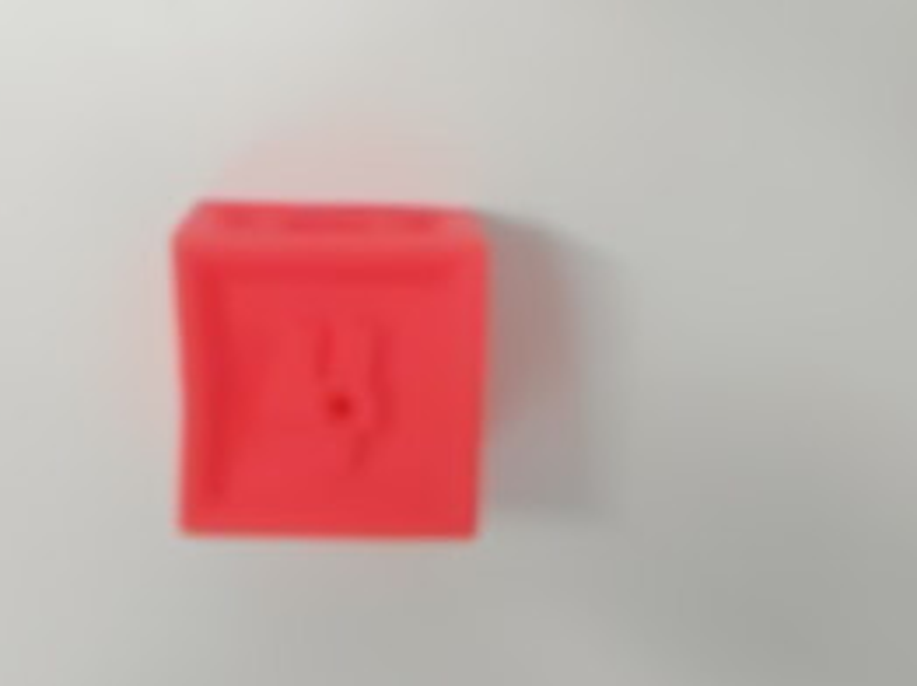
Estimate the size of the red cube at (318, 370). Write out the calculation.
Real size ≈ 5.2 cm
Opposite edges: (184, 367), (485, 374)
Size in the image = sqrt((485 - 184)^2 + (374 - 367)^2) = 301 px
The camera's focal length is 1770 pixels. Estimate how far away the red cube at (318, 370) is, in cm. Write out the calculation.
Depth = focal length * real size / size in the image = 1770 * 5.2 / 301 = 30.6 cm
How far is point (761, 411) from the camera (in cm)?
36.0
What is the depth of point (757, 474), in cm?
36.4
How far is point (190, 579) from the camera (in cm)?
37.0
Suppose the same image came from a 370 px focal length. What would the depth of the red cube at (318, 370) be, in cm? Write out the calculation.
Depth = focal length * real size / size in the image = 370 * 5.2 / 301 = 6.4 cm
